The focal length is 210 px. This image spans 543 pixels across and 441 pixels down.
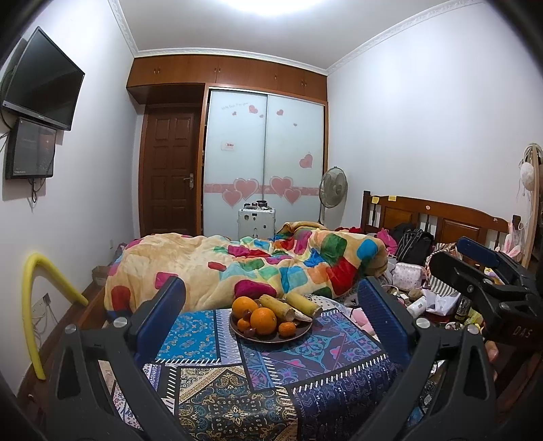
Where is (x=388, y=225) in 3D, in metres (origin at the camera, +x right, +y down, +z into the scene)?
(0.981, 0.055, 1.580)

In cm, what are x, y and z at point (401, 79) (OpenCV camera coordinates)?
(111.0, -119.5, 123.3)

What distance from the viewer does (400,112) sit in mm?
1346

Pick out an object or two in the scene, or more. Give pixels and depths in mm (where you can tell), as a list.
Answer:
- wooden headboard [438,217]: 1106 mm
- patterned blue cloth [305,366]: 312 mm
- colourful quilt [244,268]
- yellow foam tube [26,305]

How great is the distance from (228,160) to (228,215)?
0.62 metres

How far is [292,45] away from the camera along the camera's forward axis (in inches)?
70.08

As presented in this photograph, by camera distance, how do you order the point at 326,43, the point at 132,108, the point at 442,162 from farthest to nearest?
the point at 132,108, the point at 326,43, the point at 442,162

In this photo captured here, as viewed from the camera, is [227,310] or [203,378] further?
[227,310]

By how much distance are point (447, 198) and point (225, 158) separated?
6.985 feet

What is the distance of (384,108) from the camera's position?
59.82 inches

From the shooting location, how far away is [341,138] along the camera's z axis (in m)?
2.22

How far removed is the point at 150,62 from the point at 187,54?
466mm

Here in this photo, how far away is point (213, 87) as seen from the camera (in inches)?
77.35

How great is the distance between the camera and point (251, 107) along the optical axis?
2175mm

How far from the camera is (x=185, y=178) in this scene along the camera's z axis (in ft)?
8.63

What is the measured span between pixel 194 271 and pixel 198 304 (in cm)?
16.2

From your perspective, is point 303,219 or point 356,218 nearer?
point 356,218

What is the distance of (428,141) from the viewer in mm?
1131
